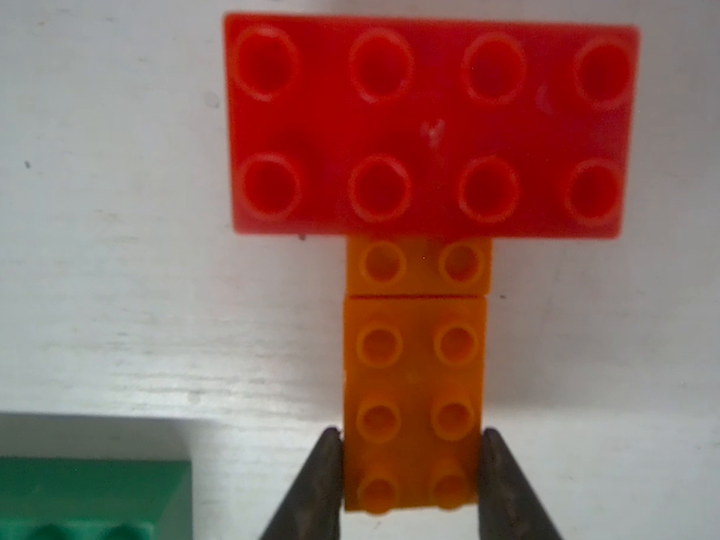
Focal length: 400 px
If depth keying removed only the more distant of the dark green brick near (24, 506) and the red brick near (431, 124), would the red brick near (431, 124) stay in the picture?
yes
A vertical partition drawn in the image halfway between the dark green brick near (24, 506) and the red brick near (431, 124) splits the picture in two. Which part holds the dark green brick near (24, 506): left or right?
left
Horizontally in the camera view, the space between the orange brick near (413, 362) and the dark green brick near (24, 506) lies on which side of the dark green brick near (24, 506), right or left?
right
